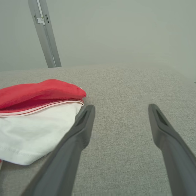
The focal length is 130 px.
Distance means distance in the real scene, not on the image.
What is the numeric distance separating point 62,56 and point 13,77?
0.364 meters

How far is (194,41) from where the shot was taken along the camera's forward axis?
2.388 ft

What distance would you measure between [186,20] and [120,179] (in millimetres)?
841

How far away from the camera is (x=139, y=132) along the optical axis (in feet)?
0.725

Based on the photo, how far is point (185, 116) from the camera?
0.244m

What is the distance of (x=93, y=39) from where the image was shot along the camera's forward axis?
2.238 feet

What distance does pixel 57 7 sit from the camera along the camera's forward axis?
59.4 centimetres

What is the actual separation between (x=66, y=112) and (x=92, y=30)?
0.553 metres

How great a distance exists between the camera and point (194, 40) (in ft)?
2.374

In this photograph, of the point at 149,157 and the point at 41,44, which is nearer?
the point at 149,157

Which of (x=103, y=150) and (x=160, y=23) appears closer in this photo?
(x=103, y=150)

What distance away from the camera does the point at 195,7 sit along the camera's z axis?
2.020ft

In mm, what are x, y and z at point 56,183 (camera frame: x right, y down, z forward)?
(-18, 37, 59)

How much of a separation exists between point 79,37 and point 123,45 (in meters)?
0.227

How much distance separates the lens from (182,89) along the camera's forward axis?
0.319 m

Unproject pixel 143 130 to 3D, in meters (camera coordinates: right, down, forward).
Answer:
(0.079, 0.056, 0.224)

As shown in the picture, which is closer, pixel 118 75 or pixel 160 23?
pixel 118 75

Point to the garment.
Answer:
[24,127]
